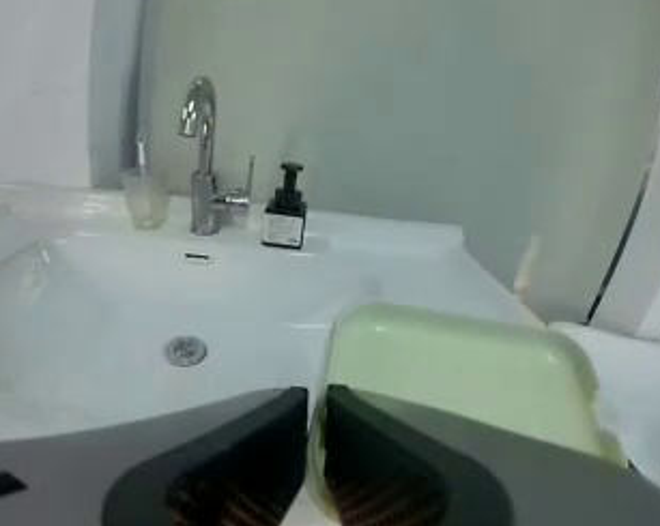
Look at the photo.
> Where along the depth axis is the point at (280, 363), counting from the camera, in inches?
19.6 in
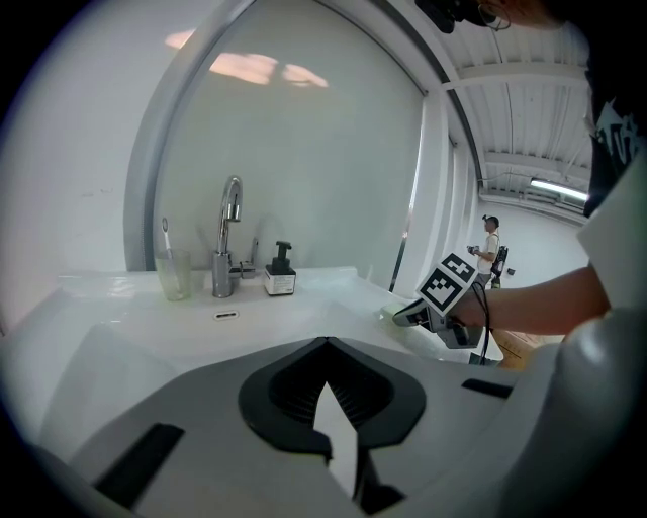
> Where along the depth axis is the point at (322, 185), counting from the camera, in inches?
24.9 in
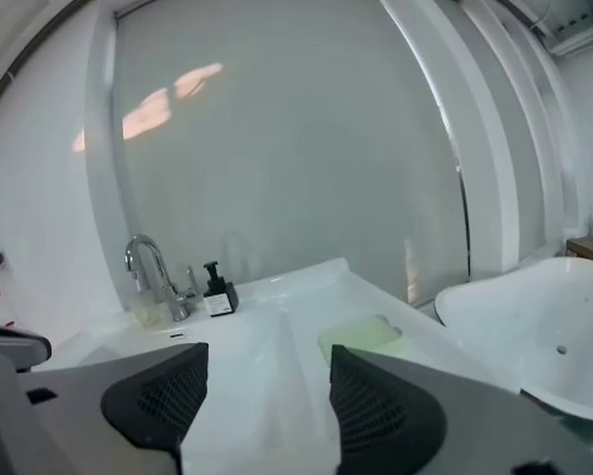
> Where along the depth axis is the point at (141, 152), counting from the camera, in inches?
22.9 in
